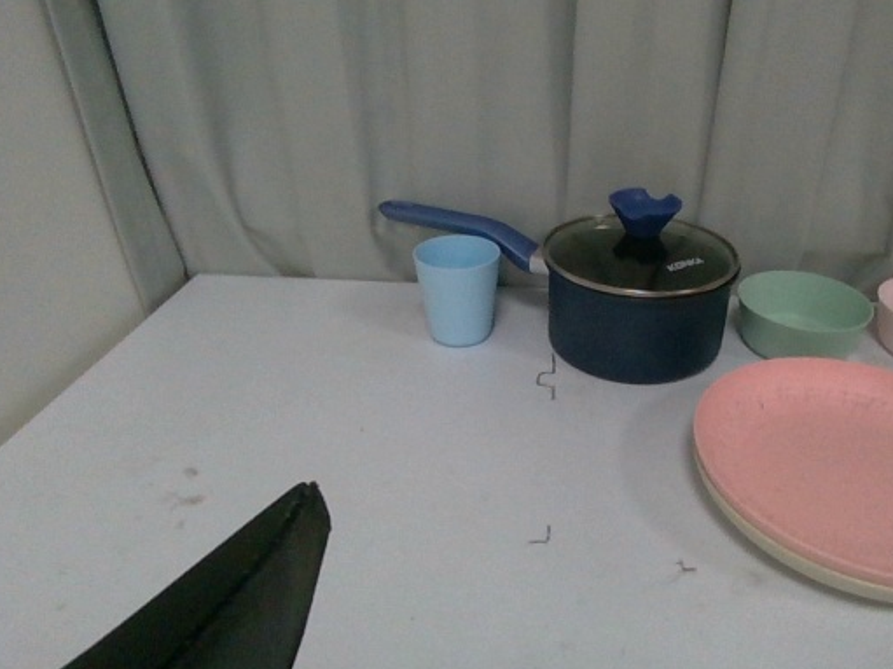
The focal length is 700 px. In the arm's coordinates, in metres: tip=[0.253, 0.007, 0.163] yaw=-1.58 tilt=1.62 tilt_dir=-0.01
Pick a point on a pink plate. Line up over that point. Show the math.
Pink plate: at (813, 448)
Going straight down, the gripper lands: below the image
Gap right in the image ≈ 0.201 m
Gap up in the image ≈ 0.331 m
Image right, in the arm's axes = (cos(yaw), sin(yaw)) = (cos(-1.58), sin(-1.58)) = (-0.009, -1.000)
Image up, in the arm's axes = (-sin(yaw), cos(yaw)) = (1.000, -0.009)
Move = gap right × image right + gap up × image up = 0.201 × (-0.009, -1.000) + 0.331 × (1.000, -0.009) = (0.329, -0.204) m
New position = tip + move = (0.253, 0.007) + (0.329, -0.204) = (0.582, -0.197) m
Length of the move = √(0.329² + (-0.204)²) = 0.387 m
Lined up before moving (within 0.02 m)? 0.387 ≥ 0.02, so no
